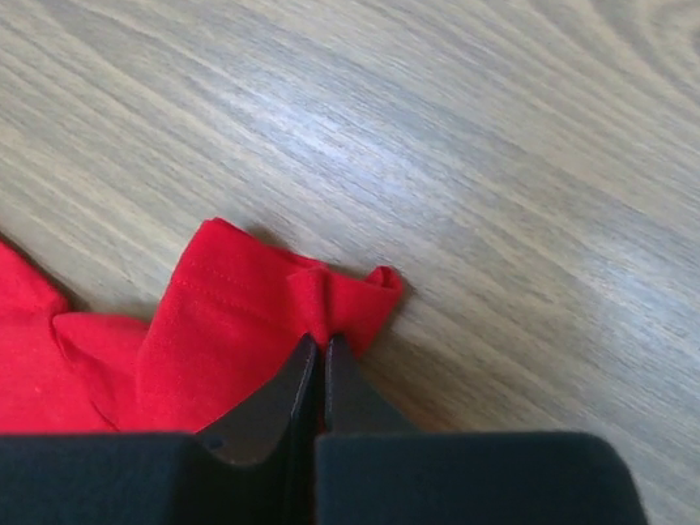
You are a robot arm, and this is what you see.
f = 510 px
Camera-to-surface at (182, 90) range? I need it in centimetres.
17.4 cm
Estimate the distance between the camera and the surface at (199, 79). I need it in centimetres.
17.2 cm
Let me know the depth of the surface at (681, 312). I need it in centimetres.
13.1 cm
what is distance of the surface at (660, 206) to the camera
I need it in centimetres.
13.1 cm
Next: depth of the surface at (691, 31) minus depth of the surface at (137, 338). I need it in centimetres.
-5.3 cm
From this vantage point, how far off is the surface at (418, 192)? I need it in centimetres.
15.1 cm
